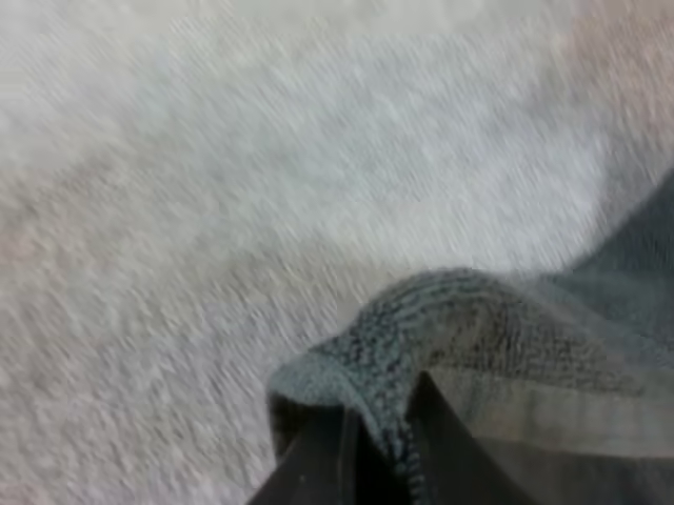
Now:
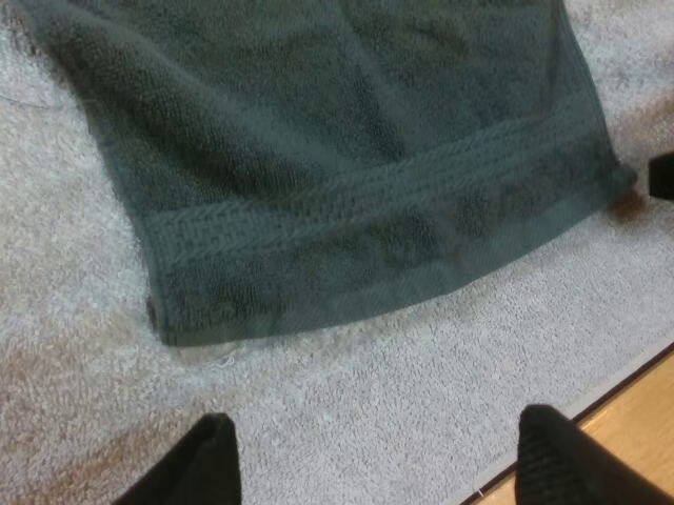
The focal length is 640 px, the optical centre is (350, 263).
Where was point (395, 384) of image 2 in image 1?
out of view
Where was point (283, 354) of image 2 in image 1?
out of view
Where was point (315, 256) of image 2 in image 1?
out of view
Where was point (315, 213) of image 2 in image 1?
out of view
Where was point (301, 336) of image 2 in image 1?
out of view
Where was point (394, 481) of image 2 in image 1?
out of view
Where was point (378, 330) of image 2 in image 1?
out of view
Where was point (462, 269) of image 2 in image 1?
out of view
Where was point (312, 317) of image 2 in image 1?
out of view
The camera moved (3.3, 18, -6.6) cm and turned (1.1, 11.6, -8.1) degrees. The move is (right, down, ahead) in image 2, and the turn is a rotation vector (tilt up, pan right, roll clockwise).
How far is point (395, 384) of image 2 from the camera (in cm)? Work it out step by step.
In image 1: out of view, so can't triangulate
Depth ≈ 30.4 cm
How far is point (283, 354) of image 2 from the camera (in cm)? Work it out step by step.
In image 1: out of view, so can't triangulate
Depth ≈ 28.4 cm
